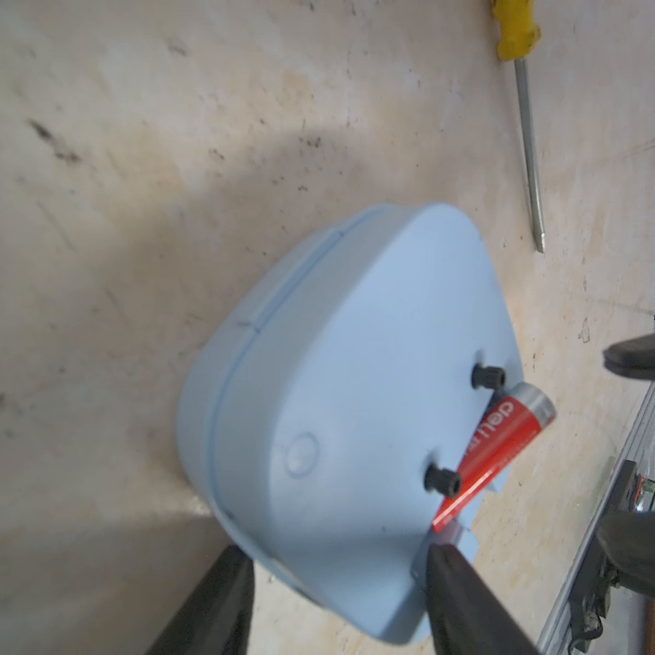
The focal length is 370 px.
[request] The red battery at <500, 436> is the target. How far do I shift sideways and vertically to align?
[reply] right by 2 inches, up by 1 inch
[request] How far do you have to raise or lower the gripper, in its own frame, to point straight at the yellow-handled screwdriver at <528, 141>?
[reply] up by 4 inches
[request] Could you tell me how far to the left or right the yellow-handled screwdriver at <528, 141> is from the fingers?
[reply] right by 4 inches
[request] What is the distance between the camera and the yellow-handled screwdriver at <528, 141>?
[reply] around 7 inches
